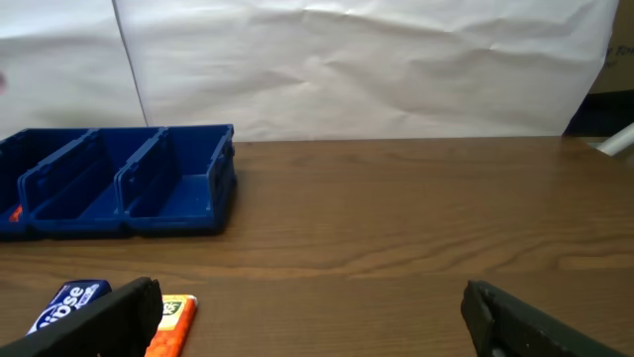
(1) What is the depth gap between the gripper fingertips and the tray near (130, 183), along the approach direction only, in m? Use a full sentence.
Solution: Along where the gripper points, the separation between its tips and the tray near (130, 183) is 0.231 metres.
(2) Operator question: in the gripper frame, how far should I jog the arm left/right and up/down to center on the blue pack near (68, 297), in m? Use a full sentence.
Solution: To line the gripper up with the blue pack near (68, 297) in its own frame, it should move 0.204 metres to the left and 0.133 metres down.
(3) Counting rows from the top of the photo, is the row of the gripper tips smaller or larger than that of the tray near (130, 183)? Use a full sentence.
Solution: The row number is larger for the gripper tips.
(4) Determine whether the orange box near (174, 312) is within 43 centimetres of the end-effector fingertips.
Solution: yes
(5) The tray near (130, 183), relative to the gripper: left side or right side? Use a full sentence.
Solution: With the gripper as reference, the tray near (130, 183) sits to the left.
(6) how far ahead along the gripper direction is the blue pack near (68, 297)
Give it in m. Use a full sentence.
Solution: Along where the gripper points, the separation between its tips and the blue pack near (68, 297) is 0.110 metres.
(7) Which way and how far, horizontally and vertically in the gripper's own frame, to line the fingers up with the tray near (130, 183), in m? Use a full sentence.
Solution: To line the gripper up with the tray near (130, 183) in its own frame, it should move 0.206 metres to the left and 0.095 metres down.
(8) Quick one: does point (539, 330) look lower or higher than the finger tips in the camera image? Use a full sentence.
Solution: Point (539, 330) is lower in the camera image.
